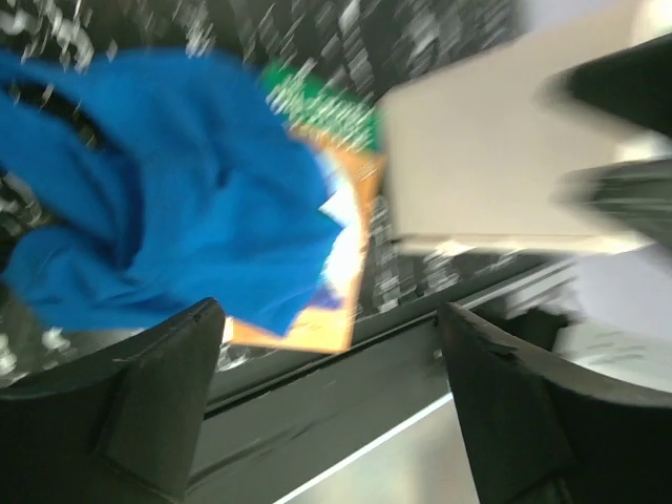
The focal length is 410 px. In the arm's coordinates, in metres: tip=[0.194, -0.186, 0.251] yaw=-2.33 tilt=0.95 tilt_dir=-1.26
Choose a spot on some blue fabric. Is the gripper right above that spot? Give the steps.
Blue fabric: pixel (200, 207)
Where the gripper would land: (203, 268)
Error right in the image ~ -0.002 m
Error up in the image ~ 0.042 m
Image right, in the arm's axes = (cos(yaw), sin(yaw)) = (cos(-2.33), sin(-2.33)) = (-0.688, -0.725)
Image up, in the arm's axes = (-sin(yaw), cos(yaw)) = (0.725, -0.688)
Move = error right * image right + error up * image up = -0.002 * (-0.688, -0.725) + 0.042 * (0.725, -0.688) = (0.032, -0.027) m
Goal = tip + move = (0.194, -0.186) + (0.032, -0.027) = (0.226, -0.213) m
Distance to move = sqrt(0.032**2 + (-0.027)**2) = 0.042 m
Lined up (within 0.02 m)? 0.042 >= 0.02, so no
